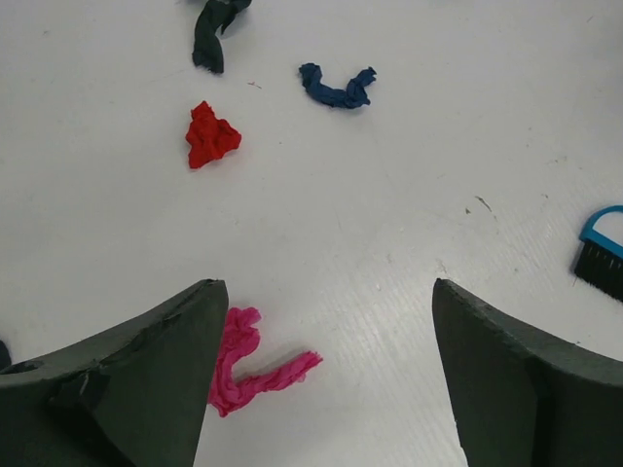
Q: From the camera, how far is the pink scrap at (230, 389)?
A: roughly 28.2 centimeters
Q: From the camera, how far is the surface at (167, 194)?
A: roughly 33.1 centimeters
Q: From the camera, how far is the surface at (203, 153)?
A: roughly 32.5 centimeters
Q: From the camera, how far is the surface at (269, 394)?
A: roughly 29.6 centimeters
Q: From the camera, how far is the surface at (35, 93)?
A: roughly 34.7 centimeters
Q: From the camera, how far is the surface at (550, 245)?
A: roughly 33.3 centimeters
